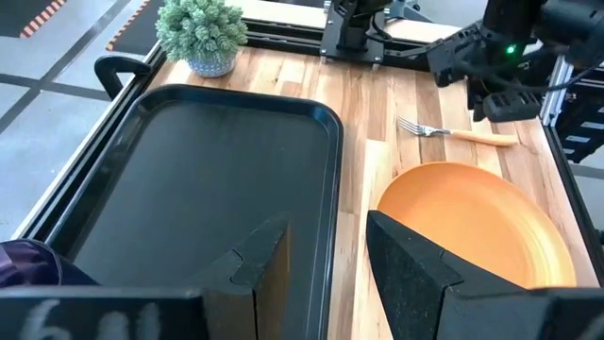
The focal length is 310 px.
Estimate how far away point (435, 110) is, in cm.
57.6
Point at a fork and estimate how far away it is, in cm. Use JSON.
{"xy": [420, 130], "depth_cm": 54.3}
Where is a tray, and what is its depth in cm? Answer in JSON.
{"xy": [219, 160], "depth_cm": 48.7}
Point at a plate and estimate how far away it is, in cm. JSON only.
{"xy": [447, 198], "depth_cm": 46.4}
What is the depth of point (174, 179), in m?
0.463
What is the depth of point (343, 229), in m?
0.431
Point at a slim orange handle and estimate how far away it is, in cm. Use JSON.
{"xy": [487, 138], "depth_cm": 52.9}
